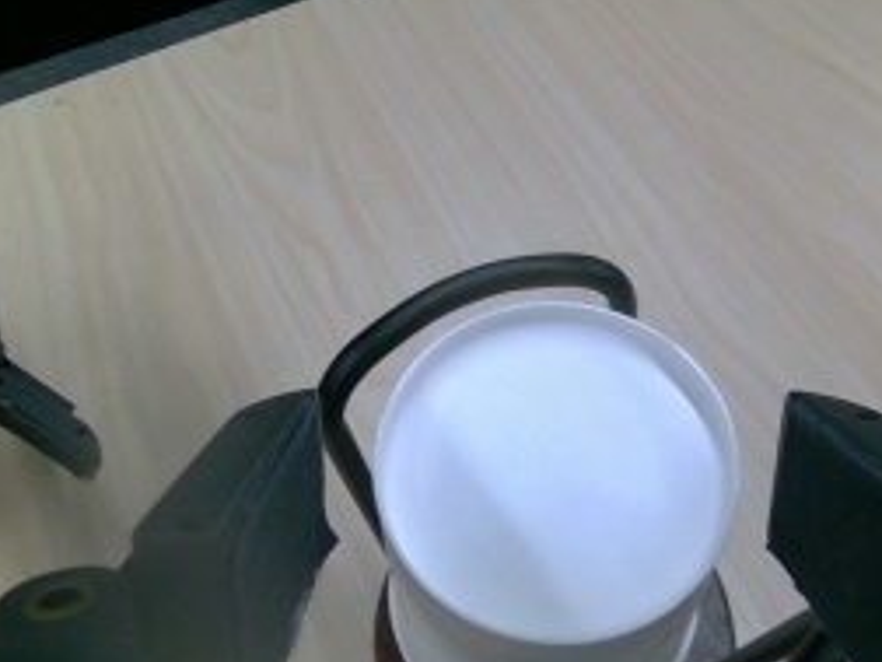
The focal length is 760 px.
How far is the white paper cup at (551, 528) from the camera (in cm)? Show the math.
Actual size ~ 5.1 cm
Opposite edges: (386, 528), (726, 528)
Size in the image = 726 - 386 = 340 px
Depth = focal length * actual size / size in the image = 760 * 5.1 / 340 = 11.4 cm
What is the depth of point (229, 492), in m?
0.076
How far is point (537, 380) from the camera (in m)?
0.125
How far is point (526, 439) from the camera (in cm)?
12.0
